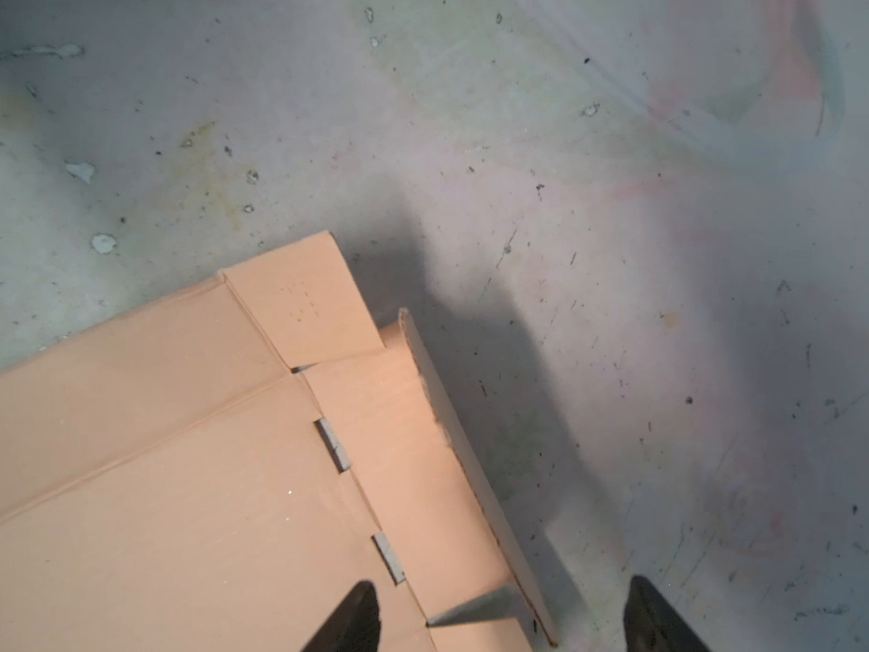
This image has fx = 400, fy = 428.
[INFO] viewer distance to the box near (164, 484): 14.2 cm
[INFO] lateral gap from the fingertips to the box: left: 11.8 cm
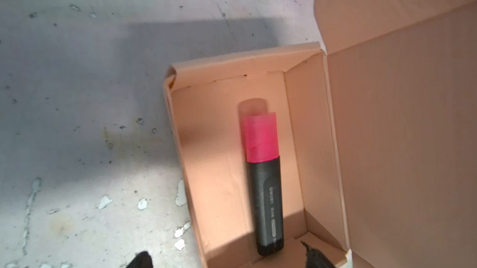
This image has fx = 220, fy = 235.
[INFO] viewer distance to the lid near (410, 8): 8.9 cm
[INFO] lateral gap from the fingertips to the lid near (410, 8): right: 7.5 cm
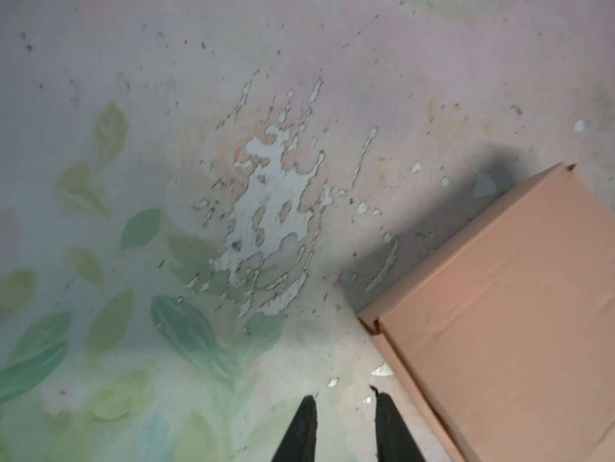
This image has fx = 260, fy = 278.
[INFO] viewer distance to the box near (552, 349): 12.9 cm
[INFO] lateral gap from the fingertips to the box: right: 10.2 cm
